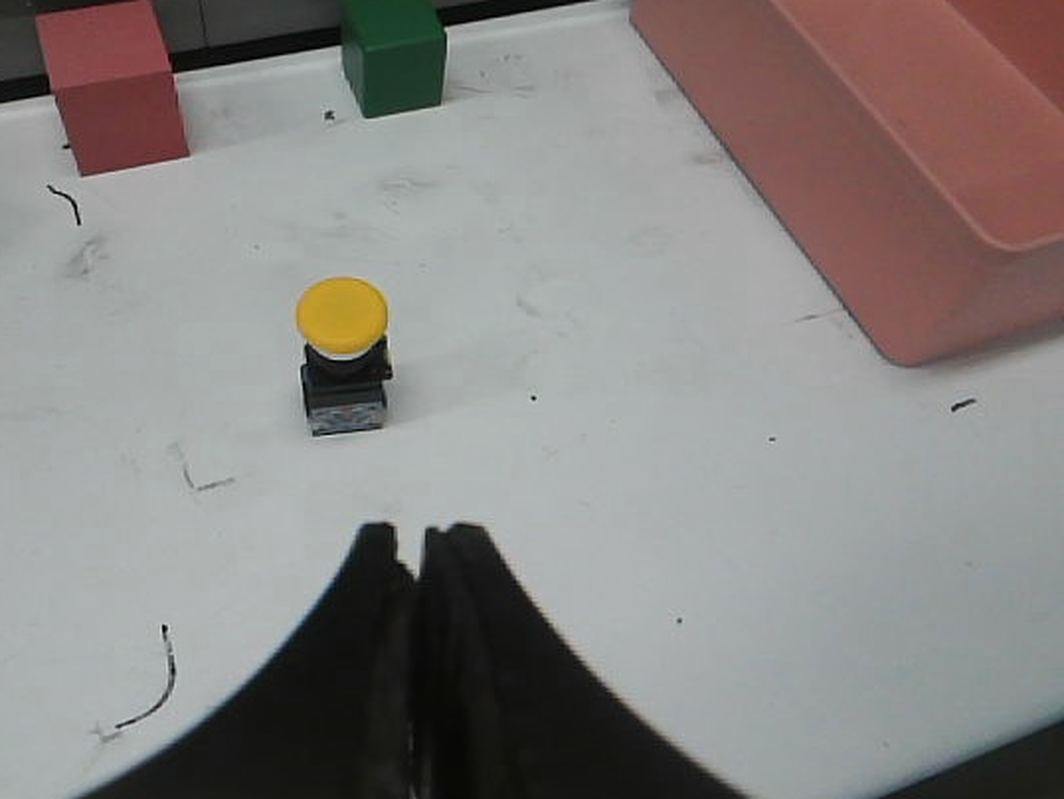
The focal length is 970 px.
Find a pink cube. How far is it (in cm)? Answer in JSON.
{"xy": [111, 82], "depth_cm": 48.5}
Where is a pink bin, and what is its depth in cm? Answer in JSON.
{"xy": [877, 80], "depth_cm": 60.5}
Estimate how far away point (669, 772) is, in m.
0.069
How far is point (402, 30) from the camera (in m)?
0.534
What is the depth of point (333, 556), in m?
0.415
